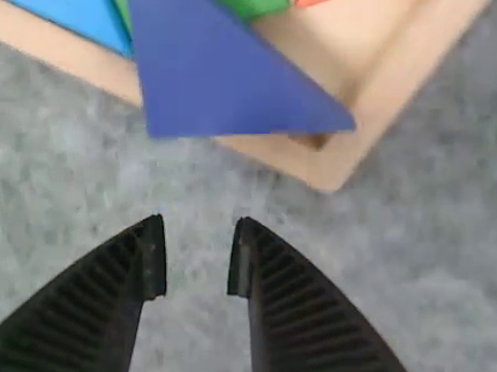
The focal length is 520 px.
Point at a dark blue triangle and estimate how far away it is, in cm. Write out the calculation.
Position in the image: (212, 66)
Edge pixels: (147, 128), (240, 20)
Apparent size = sqrt((240 - 147)^2 + (128 - 20)^2) = 143 px
Real size ≈ 3.3 cm
Distance = focal length * real size / apparent size = 520 * 3.3 / 143 = 12.0 cm
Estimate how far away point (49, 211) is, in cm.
16.2
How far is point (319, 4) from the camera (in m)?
0.118
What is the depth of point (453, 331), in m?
0.177
